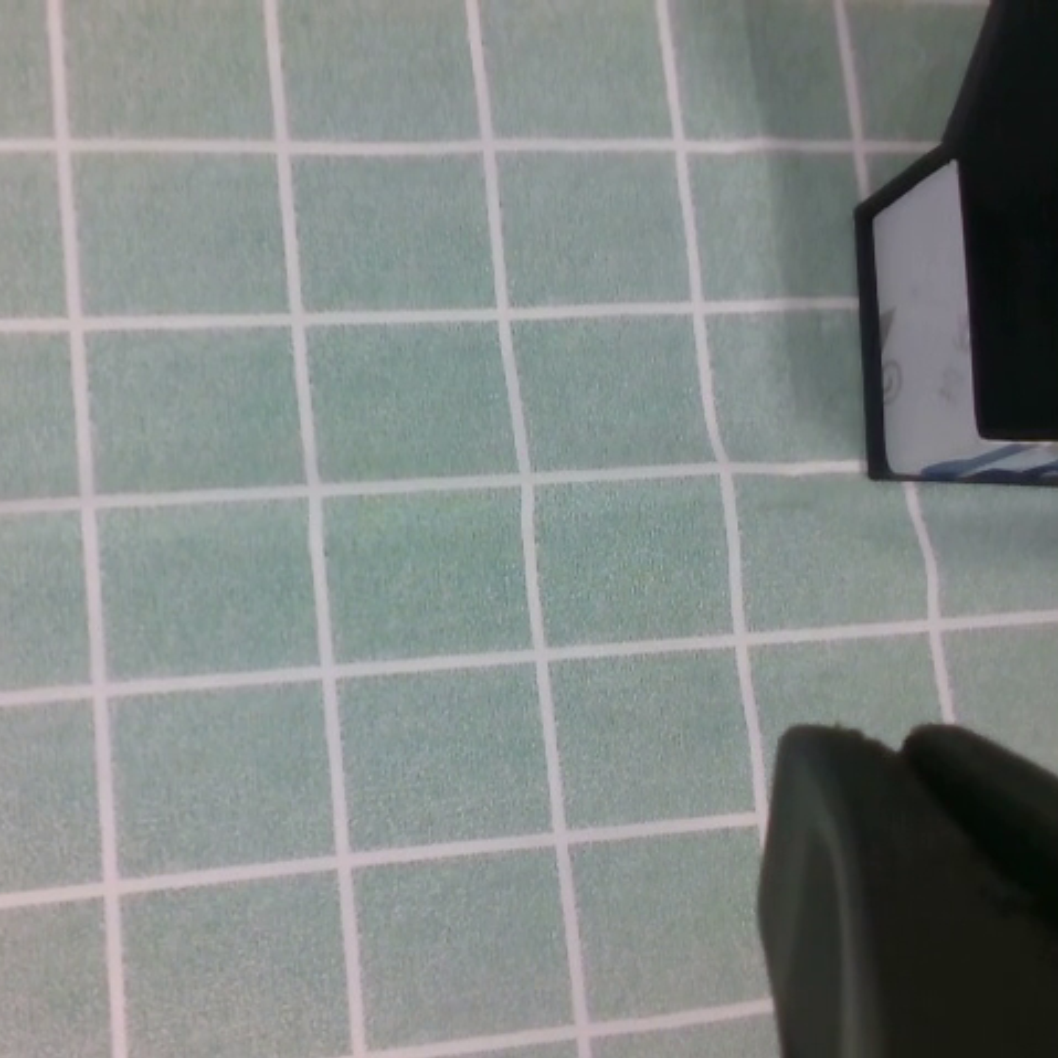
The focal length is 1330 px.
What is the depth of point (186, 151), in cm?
28.7
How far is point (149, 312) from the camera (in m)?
0.279
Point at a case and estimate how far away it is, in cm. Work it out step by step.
Pixel: (970, 308)
Edge pixels: (972, 54), (972, 482)
Size in pixels = 482 - 54 = 428 px
True size: about 9.2 cm
Distance = focal length * true size / size in pixels = 1330 * 9.2 / 428 = 28.6 cm
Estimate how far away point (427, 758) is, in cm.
27.4
